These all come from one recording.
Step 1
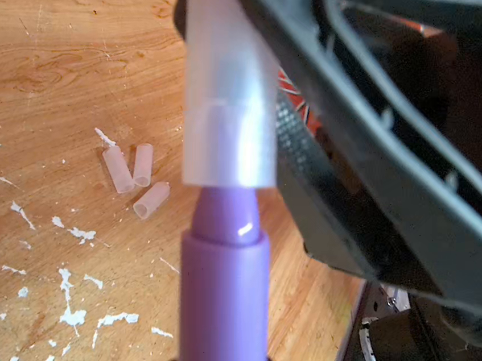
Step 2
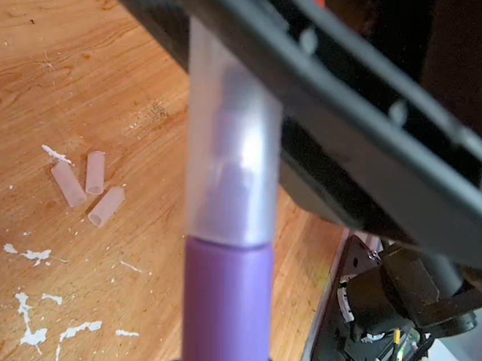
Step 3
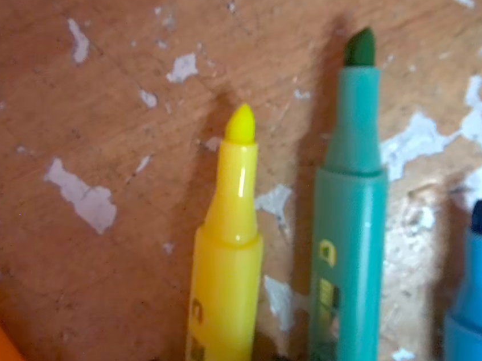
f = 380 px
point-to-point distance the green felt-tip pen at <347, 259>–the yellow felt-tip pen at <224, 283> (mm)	26
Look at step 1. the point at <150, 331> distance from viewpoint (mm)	275
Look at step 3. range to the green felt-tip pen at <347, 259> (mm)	82
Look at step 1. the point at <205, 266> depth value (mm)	61
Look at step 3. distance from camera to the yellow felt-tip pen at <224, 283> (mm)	79
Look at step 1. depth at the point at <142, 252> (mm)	301
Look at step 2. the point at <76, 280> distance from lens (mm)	291
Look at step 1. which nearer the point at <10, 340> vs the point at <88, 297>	point at <10, 340>
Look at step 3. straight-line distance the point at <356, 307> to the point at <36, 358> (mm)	79
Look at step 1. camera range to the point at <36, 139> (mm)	280
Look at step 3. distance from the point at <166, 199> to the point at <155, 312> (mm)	27
